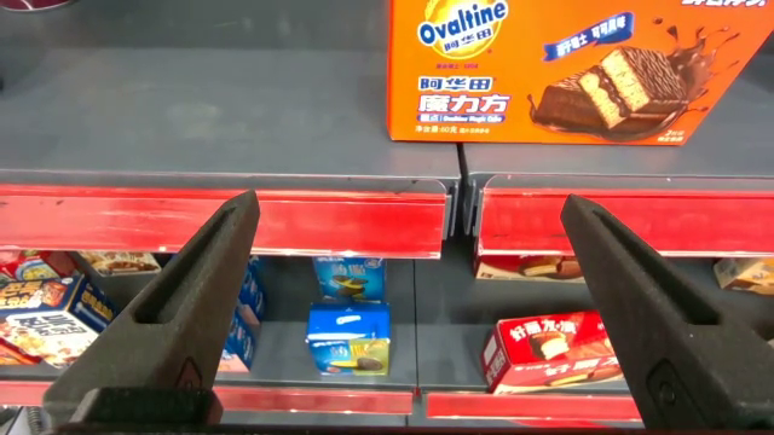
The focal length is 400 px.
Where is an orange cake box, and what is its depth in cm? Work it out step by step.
Pixel: (562, 71)
Edges: (388, 72), (738, 72)
Size in pixels = 738 - 388 = 350 px
Physical size: about 17.2 cm
Depth = focal length * physical size / size in pixels = 400 * 17.2 / 350 = 19.7 cm
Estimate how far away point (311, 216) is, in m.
0.23
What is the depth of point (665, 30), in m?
0.18
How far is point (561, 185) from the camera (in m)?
0.22
